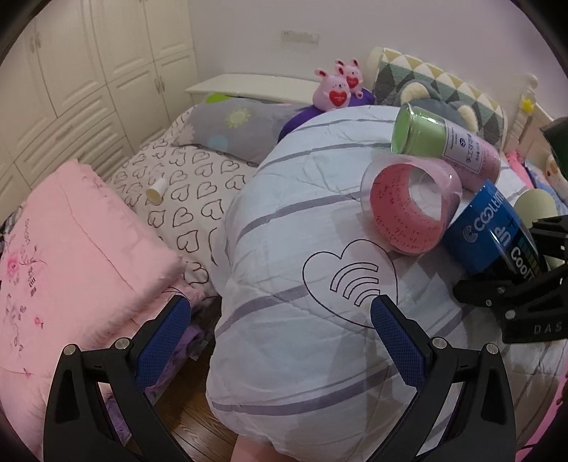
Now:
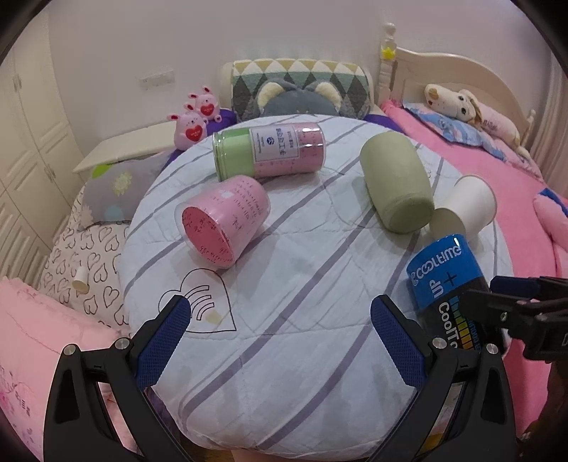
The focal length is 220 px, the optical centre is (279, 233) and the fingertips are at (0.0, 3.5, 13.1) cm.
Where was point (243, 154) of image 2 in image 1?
[435, 141]
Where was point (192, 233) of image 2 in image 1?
[375, 195]
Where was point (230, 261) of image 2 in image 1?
[418, 249]
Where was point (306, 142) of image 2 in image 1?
[488, 162]
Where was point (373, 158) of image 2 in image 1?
[534, 211]
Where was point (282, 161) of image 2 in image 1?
[464, 169]
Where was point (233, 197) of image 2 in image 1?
[453, 182]
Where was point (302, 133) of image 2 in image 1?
[487, 151]
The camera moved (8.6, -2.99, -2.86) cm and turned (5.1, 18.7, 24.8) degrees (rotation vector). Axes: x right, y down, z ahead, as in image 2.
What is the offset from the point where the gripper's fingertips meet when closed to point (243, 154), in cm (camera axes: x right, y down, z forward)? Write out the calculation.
Same point in image 1: (435, 141)
Lens distortion: too large to triangulate
Depth ≈ 23.1 cm
Right of the camera ≈ -4.0 cm
Down from the camera ≈ -8.8 cm
Offset = (right, down, depth) − fingertips = (-4.0, -8.8, 23.1) − (0.0, 3.5, 13.1) = (-4.0, -12.3, 10.0) cm
Is that point where the fingertips would close? no
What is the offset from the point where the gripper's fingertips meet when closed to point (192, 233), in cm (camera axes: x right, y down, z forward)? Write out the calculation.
Same point in image 1: (375, 195)
Lens distortion: too large to triangulate
Depth ≈ 18.0 cm
Right of the camera ≈ -7.5 cm
Down from the camera ≈ 0.0 cm
Offset = (right, down, depth) − fingertips = (-7.5, 0.0, 18.0) − (0.0, 3.5, 13.1) = (-7.5, -3.5, 4.9) cm
Is that point where the fingertips would close? no
